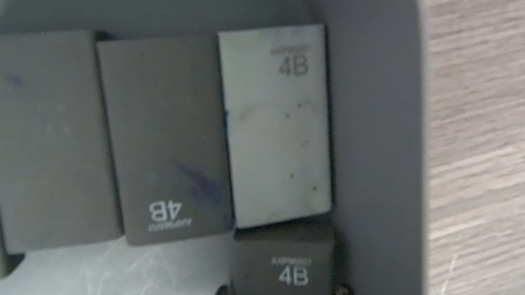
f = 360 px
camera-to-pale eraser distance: 9 cm.
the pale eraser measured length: 4 cm.
